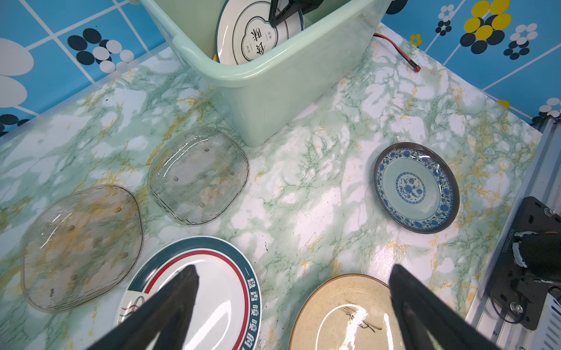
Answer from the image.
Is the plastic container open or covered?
It is open at the top, with a plate visible inside.
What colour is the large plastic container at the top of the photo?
It is a pale mint green.
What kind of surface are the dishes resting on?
A green-and-white marble-patterned surface
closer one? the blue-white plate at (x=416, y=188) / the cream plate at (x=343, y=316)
The cream plate.
